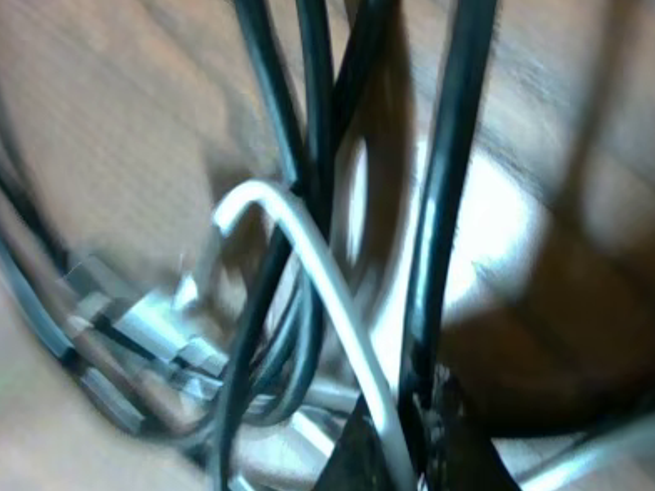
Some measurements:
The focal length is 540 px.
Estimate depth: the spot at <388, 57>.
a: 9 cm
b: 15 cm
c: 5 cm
a
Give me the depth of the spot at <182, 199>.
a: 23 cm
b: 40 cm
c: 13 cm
c
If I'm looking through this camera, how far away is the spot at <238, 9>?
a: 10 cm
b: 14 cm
a
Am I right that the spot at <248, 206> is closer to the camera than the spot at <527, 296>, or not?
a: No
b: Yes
a
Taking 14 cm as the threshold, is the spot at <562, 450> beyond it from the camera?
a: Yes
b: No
b
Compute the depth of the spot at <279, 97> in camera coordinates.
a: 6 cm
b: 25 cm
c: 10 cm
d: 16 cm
c
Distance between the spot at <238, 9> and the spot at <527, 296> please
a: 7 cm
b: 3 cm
a
